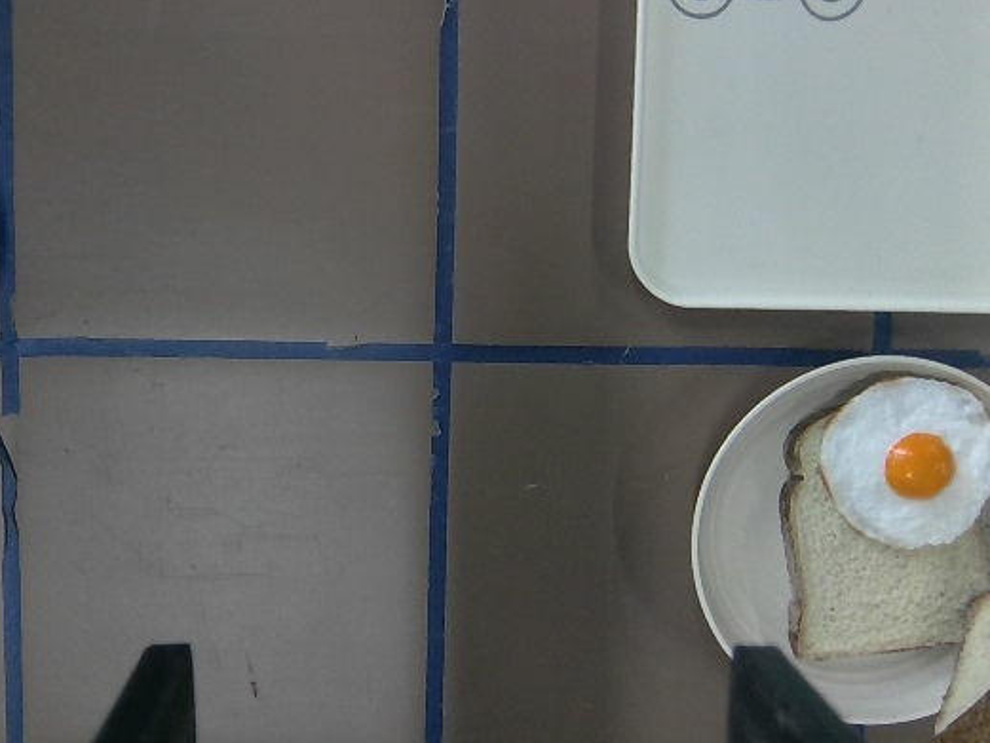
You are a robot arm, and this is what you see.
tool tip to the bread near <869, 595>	40.2 centimeters
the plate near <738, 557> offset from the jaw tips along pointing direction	31.8 centimeters
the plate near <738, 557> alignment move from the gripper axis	17.9 centimeters to the right, 9.3 centimeters down
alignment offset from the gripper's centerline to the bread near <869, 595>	24.3 centimeters to the right, 10.8 centimeters down
